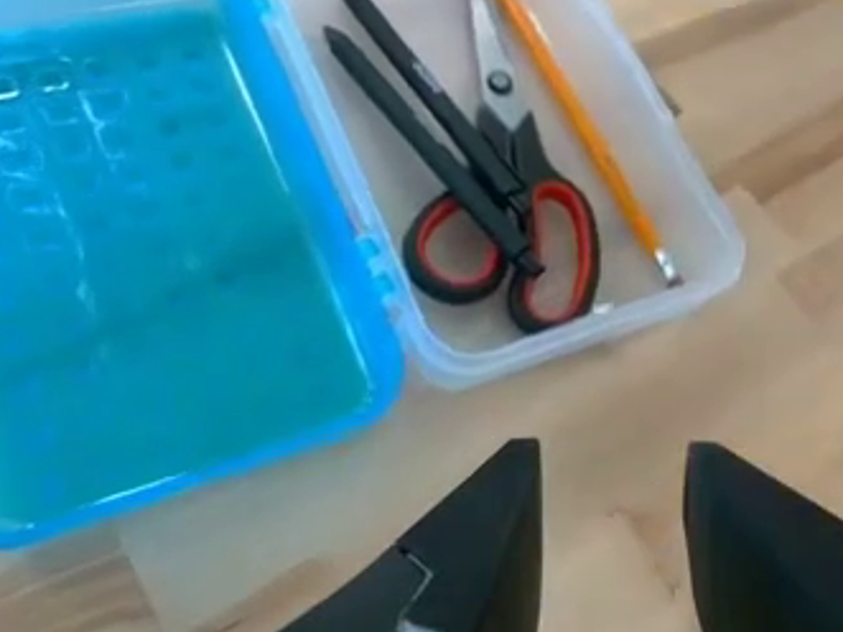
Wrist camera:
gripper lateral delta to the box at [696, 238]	Right 2 in
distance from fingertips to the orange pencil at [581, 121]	11 in
